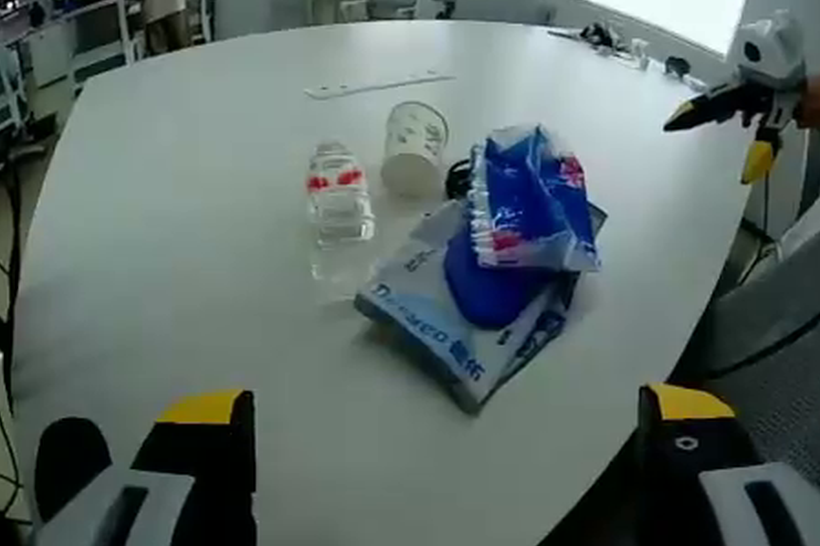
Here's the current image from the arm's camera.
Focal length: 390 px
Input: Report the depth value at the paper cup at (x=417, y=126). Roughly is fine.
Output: approximately 37 centimetres
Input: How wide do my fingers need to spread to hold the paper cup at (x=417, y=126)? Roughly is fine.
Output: approximately 5 centimetres
